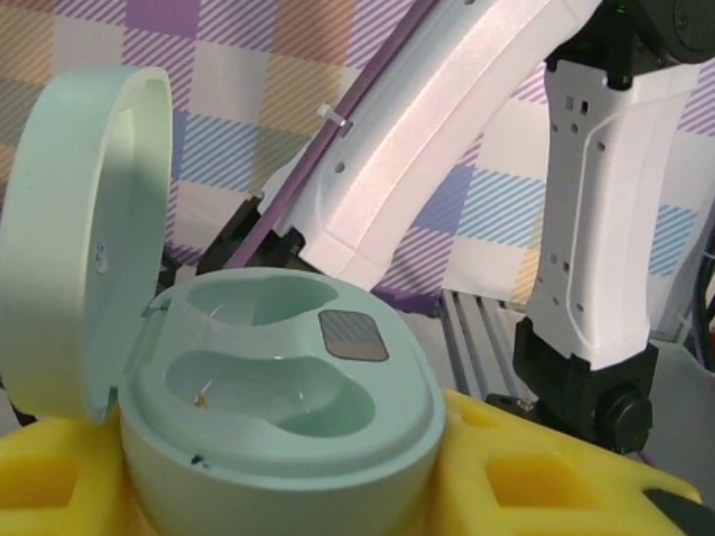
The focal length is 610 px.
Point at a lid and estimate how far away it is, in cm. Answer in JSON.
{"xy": [86, 198], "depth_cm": 5.5}
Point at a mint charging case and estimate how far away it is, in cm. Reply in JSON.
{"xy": [276, 396], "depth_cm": 7.4}
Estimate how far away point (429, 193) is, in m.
0.289
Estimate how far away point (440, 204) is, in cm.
74.5
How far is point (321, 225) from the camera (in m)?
0.272
